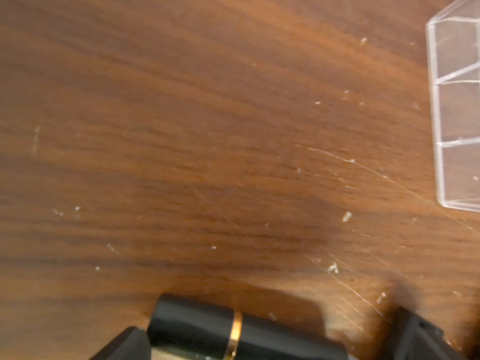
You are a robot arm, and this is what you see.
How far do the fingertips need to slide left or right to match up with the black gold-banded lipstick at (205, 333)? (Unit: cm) 2.6 centimeters to the left.
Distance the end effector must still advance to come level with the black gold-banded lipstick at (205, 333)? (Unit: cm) About 0.5 centimeters.
